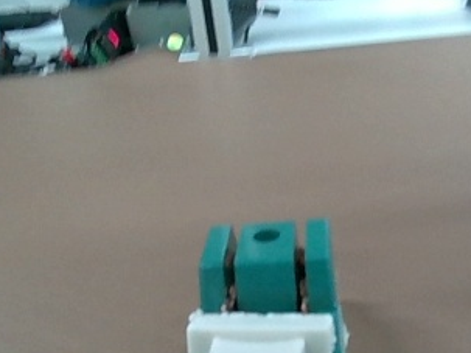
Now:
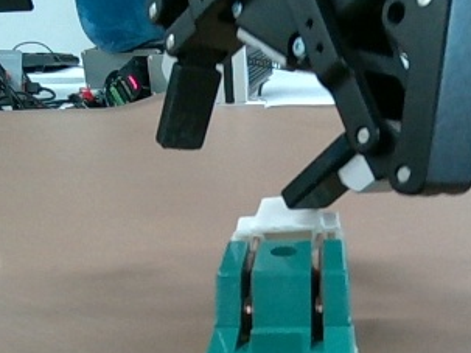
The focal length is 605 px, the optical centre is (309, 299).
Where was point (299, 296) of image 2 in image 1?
[283, 283]
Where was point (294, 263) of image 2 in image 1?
[277, 249]
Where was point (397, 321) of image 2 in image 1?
[388, 289]
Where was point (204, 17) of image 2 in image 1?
moved
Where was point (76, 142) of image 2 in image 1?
[60, 110]
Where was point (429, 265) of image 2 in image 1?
[421, 224]
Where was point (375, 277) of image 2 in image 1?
[366, 242]
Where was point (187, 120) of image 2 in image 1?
moved
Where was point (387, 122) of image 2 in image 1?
moved
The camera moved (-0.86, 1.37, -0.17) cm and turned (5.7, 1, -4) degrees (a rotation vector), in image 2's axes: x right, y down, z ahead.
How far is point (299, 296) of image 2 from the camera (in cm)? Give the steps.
Same point in image 1: (283, 283)
Lens distortion: small
Corrected for the turn = (283, 283) rotated by (-5.7, -1, 4) degrees = (271, 341)
Shift in y = 341 − 296 = 45 px
Pixels from centre = 341 − 299 = 42 px
Depth = (focal length × move down − pixels from centre × move ahead) / shift = (605 × 1.37 − 42 × (-0.17)) / 45 = (828.85 − (-7.14)) / 45 = 835.99 / 45 = 18.6 cm
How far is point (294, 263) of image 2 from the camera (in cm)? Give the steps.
Same point in image 1: (277, 249)
Lens distortion: small
Corrected for the turn = (277, 249) rotated by (-5.7, -1, 4) degrees = (268, 307)
Shift in y = 307 − 263 = 44 px
Pixels from centre = 307 − 299 = 8 px
Depth = (focal length × move down − pixels from centre × move ahead) / shift = (605 × 1.37 − 8 × (-0.17)) / 44 = (828.85 − (-1.36)) / 44 = 830.21 / 44 = 18.9 cm
